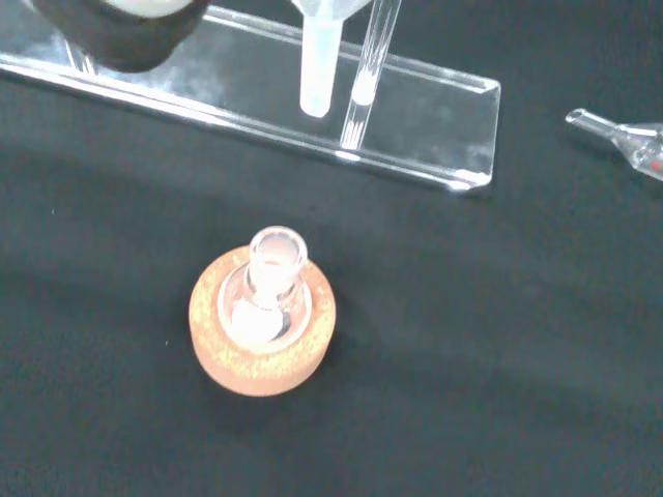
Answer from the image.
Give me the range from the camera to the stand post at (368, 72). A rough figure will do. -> Approximately 424 millimeters.
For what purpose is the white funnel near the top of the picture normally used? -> Guiding liquids or powders into containers
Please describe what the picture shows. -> The picture shows a small glass flask in a cork ring on a dark surface, with a clear plastic stand and a white funnel at the top and part of a clear glass piece at the right edge.
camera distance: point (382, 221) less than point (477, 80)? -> Yes.
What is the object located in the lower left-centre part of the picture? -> It is a small clear glass flask resting in a cork ring.
